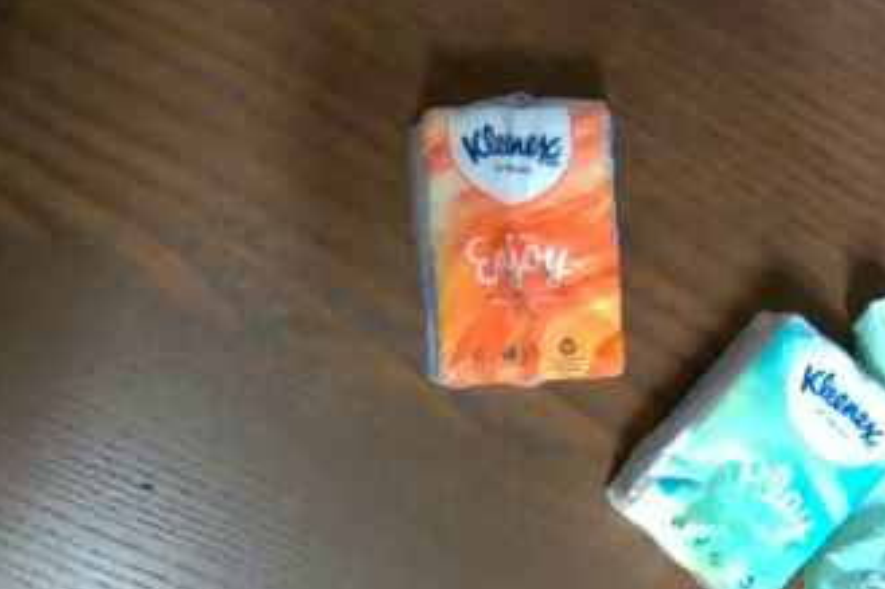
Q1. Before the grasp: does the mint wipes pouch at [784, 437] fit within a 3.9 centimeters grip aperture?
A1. no

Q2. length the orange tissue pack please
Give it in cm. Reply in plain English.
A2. At full length, the orange tissue pack measures close to 7.5 centimeters.

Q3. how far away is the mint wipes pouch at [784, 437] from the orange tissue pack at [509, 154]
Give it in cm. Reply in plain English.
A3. The segment joining the orange tissue pack at [509, 154] and the mint wipes pouch at [784, 437] has a length of 10.7 centimeters.

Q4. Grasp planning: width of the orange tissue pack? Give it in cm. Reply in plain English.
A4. The estimated width of the orange tissue pack is 5.3 centimeters.

